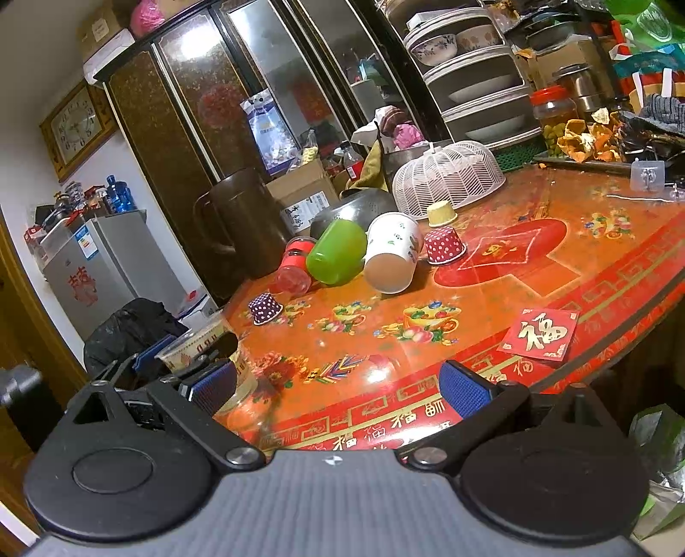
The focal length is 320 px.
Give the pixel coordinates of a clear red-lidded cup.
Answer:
(293, 268)

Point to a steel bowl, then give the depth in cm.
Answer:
(351, 210), 66.6 cm

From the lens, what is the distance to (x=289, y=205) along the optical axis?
33.44 inches

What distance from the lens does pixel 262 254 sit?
0.75 m

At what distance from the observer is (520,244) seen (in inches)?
11.96

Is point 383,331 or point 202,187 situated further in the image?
point 202,187

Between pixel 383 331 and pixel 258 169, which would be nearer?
pixel 383 331

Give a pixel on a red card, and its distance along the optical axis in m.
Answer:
(542,334), 0.185 m

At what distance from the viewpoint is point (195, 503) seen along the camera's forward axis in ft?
0.13

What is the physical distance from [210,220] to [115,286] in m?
0.96

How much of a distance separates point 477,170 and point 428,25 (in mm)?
344

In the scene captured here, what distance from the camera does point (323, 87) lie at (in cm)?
118.2

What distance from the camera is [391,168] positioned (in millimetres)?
823

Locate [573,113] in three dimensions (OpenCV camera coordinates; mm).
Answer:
(426, -315, 396)

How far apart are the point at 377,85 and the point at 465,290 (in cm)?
126.4

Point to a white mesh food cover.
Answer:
(448, 177)

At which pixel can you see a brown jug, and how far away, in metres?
[240,227], 0.729 metres

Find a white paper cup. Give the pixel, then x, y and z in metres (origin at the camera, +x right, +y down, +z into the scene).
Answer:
(392, 253), at (0.054, -0.034, 0.317)

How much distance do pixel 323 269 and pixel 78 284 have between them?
5.078 ft

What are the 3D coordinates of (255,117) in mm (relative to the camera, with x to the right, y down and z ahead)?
(-349, -712, 1172)

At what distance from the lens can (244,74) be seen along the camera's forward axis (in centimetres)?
112.6

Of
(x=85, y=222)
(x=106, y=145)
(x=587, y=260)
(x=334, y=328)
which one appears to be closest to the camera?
(x=587, y=260)

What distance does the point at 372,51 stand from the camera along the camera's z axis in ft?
3.68
